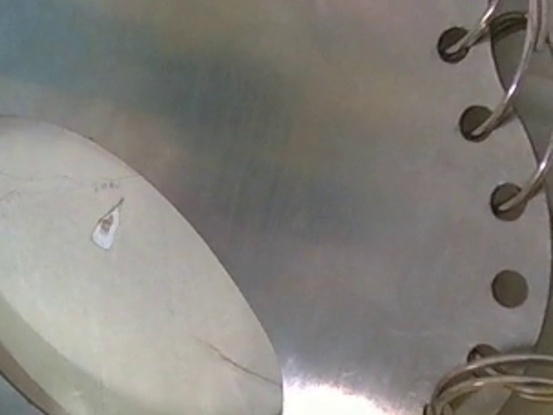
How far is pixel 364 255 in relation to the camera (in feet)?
0.30

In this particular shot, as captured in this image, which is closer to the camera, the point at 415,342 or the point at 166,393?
the point at 415,342

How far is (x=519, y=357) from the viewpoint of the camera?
80 millimetres

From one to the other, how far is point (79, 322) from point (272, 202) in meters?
0.06

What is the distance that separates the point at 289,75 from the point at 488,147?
0.03 meters

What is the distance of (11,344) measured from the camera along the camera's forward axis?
0.528 feet

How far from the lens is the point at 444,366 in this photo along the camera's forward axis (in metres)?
0.09

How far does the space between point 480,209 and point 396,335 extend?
20 mm

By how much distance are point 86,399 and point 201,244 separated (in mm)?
46

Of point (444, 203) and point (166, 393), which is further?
point (166, 393)

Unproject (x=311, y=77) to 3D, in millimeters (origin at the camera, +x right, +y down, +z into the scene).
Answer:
(5, -17, 98)

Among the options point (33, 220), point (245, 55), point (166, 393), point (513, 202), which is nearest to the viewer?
point (513, 202)

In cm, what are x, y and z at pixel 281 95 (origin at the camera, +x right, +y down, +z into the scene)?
(0.1, -1.5, 10.1)

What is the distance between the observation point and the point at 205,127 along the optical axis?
0.366 feet

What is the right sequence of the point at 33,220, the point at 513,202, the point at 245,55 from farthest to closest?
the point at 33,220
the point at 245,55
the point at 513,202

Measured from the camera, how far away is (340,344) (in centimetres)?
9.5

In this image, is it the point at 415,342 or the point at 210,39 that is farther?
the point at 210,39

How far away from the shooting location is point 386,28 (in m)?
0.09

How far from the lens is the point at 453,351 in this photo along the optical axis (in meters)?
0.09

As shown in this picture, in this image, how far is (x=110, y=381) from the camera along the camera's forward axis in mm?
140

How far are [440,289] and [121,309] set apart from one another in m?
0.07

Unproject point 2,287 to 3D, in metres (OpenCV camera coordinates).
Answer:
(-0.058, 0.018, 0.162)

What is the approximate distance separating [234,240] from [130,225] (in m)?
0.03
